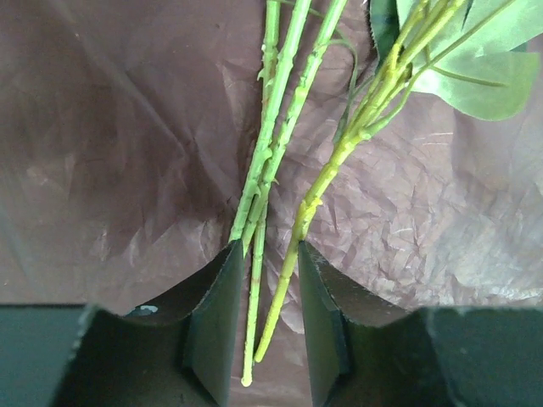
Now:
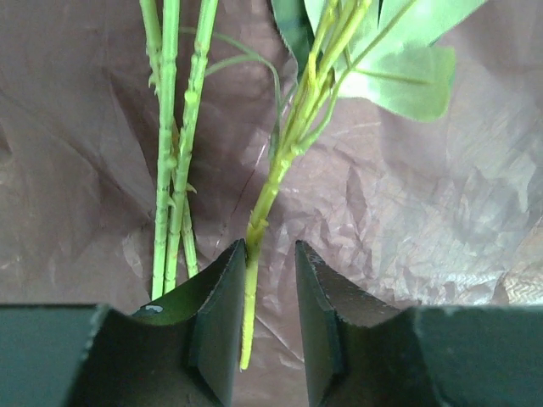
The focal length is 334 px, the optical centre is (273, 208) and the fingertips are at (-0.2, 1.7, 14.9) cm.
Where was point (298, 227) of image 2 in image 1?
[362, 227]
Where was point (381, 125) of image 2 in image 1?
[455, 136]
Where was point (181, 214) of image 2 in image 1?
[262, 203]
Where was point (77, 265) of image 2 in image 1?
[155, 246]
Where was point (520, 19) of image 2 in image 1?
out of view
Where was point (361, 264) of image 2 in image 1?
[413, 269]
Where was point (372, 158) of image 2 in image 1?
[442, 166]
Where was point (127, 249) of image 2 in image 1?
[202, 234]
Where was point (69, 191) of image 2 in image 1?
[160, 172]
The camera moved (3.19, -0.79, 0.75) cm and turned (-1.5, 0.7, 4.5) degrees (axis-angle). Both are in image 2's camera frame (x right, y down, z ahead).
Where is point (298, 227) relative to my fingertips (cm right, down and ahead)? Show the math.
In image 1: (362, 227)
Lens distortion: small
Without the rotation = (362, 227) rotated by (1.5, -0.7, -4.5) degrees = (358, 211)
Disparity in x = 358 − 298 = 60 px
Pixels from centre = 358 − 273 = 85 px
Depth = (focal length × move right − pixels from centre × move ahead) ÷ disparity = (334 × 3.19 − 85 × 0.75) ÷ 60 = (1065.46 − 63.75) ÷ 60 = 1001.71 ÷ 60 = 16.7 cm
Right of the camera = (x − centre x) × depth ÷ focal length = (298 − 273) × 16.7 ÷ 334 = 1.2 cm
Down from the camera = (y − centre y) × depth ÷ focal length = (227 − 208) × 16.7 ÷ 334 = 1.0 cm
Offset = (right, down, depth) − fingertips = (1.2, 1.0, 16.7) − (-0.2, 1.7, 14.9) = (1.4, -0.7, 1.8) cm
Between the fingers? no
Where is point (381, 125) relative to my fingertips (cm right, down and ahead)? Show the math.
In image 1: (455, 136)
Lens distortion: small
Without the rotation = (455, 136) rotated by (1.5, -0.7, -4.5) degrees = (444, 113)
Disparity in x = 444 − 381 = 63 px
Pixels from centre = 444 − 273 = 171 px
Depth = (focal length × move right − pixels from centre × move ahead) ÷ disparity = (334 × 3.19 − 171 × 0.75) ÷ 63 = (1065.46 − 128.25) ÷ 63 = 937.21 ÷ 63 = 14.9 cm
Right of the camera = (x − centre x) × depth ÷ focal length = (381 − 273) × 14.9 ÷ 334 = 4.8 cm
Down from the camera = (y − centre y) × depth ÷ focal length = (125 − 208) × 14.9 ÷ 334 = -3.7 cm
Offset = (right, down, depth) − fingertips = (4.8, -3.7, 14.9) − (-0.2, 1.7, 14.9) = (5.0, -5.4, 0.0) cm
Between the fingers? no
